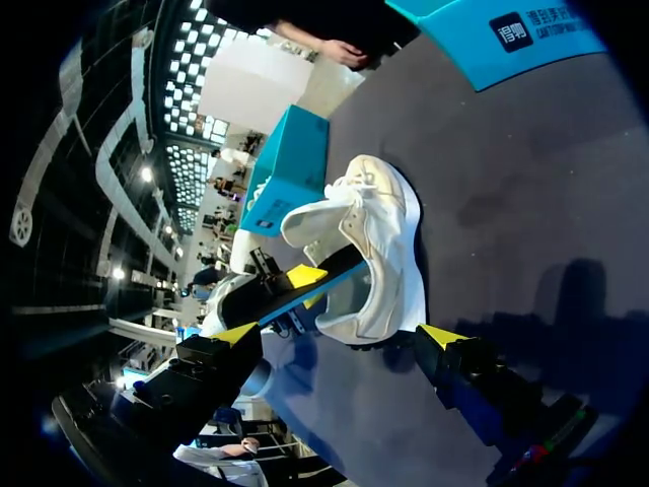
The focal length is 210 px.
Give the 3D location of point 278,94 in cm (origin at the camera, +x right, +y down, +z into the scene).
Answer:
(-154.2, -394.9, 425.3)

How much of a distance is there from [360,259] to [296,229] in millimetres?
77

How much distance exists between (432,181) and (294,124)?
1.434ft

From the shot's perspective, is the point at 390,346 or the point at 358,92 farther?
the point at 358,92

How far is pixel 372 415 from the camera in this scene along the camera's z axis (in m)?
0.254

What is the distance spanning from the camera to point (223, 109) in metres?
4.352

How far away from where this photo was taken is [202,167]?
254.71 inches

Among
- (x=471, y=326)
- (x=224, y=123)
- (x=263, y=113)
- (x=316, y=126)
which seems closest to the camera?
(x=471, y=326)

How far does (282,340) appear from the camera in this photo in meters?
0.564

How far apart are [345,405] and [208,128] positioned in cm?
813.2

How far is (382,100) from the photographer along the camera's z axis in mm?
388

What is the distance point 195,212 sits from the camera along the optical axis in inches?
263.90

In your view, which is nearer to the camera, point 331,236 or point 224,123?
point 331,236

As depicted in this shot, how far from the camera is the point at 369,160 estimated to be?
30.1 cm

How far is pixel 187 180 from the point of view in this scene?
248.28 inches

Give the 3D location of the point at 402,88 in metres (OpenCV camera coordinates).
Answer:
(0.133, -0.336, 0.340)

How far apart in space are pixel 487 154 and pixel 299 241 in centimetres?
25.4

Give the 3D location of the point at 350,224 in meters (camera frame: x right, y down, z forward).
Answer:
(0.012, -0.025, 0.220)

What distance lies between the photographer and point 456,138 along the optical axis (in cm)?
23.3

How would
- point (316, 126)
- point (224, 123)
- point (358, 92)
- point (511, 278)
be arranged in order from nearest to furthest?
point (511, 278)
point (358, 92)
point (316, 126)
point (224, 123)

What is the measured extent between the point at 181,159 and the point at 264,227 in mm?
8252

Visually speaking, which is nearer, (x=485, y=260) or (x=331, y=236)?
(x=485, y=260)

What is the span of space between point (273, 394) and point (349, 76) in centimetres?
386.8
